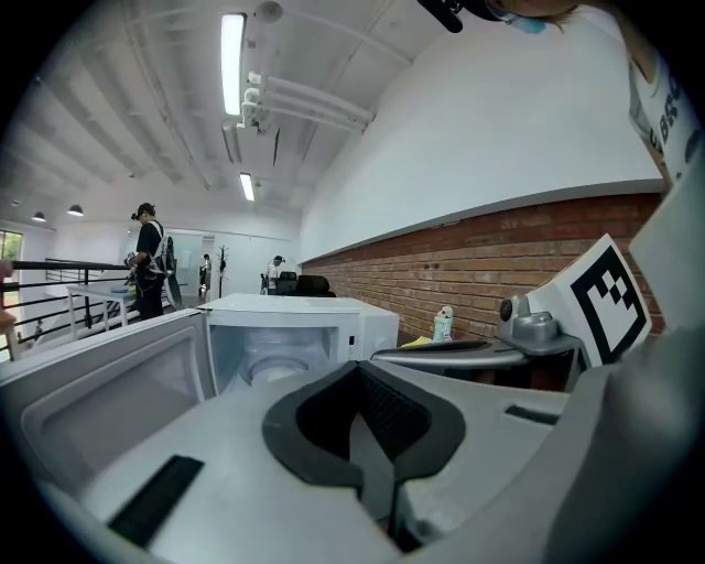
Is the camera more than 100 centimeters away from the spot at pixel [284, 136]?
yep

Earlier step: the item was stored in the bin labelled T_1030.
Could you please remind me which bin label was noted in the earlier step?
T_1030

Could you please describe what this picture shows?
A wide-angle view from a gripper shows an open white microwave beside a brick and white wall, with people working farther back in a bright room.

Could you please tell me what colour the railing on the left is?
The railing is black.

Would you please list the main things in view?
Gripper, open microwave, bottle, black-and-white marker, brick wall, ceiling lights, railing, people

